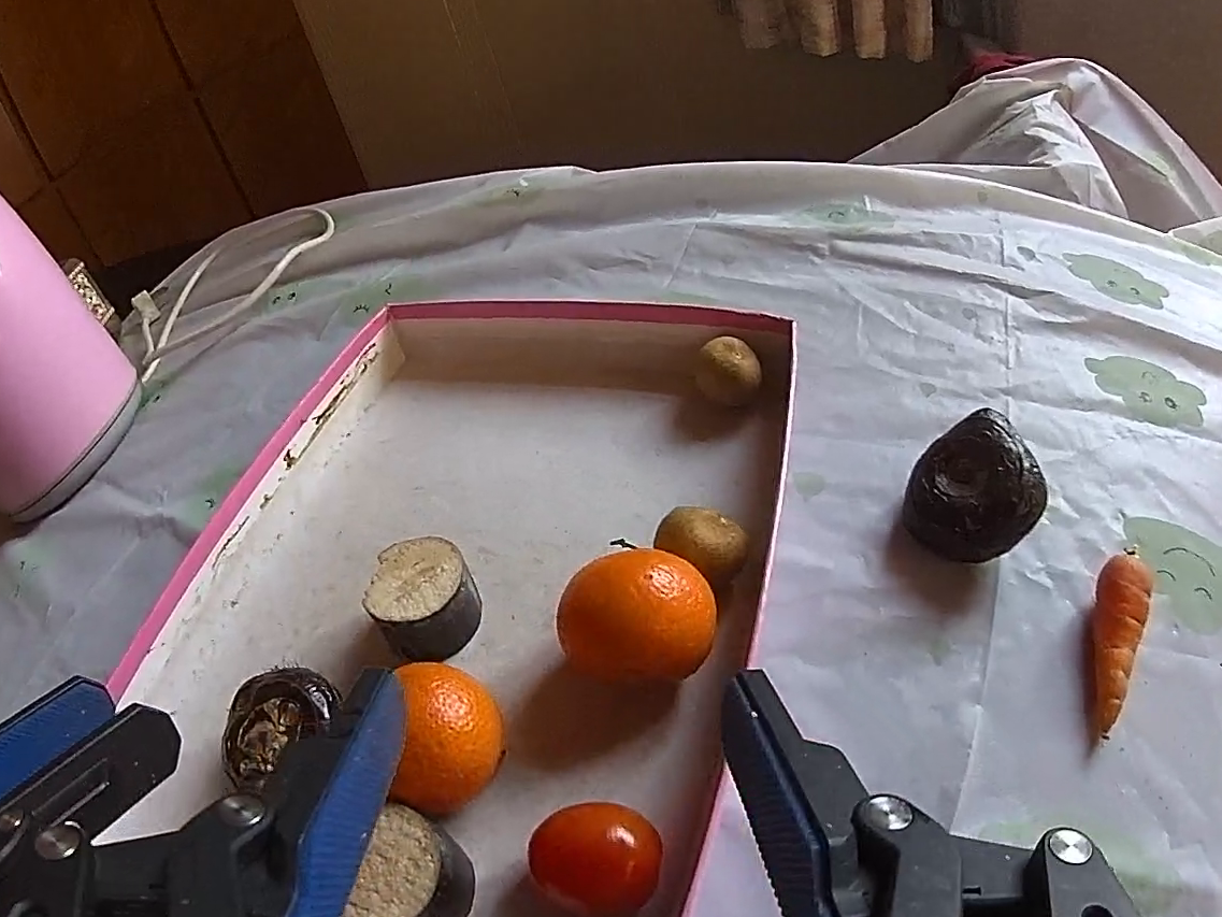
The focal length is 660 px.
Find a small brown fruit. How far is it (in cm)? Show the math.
Pixel: (703, 542)
Edge pixels: (668, 515), (741, 567)
Span in pixels = sqrt((741 - 668)^2 + (567 - 515)^2) = 90 px
Real span: about 2.6 cm
Depth = focal length * real span / span in pixels = 660 * 2.6 / 90 = 19.1 cm
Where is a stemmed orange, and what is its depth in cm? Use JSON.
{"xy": [640, 616], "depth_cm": 15.7}
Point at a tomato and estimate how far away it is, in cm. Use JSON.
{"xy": [595, 861], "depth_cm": 12.9}
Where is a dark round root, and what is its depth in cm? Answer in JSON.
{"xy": [973, 498], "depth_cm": 17.2}
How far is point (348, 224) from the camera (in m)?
0.472
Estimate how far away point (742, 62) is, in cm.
94.9
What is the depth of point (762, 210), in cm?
33.5
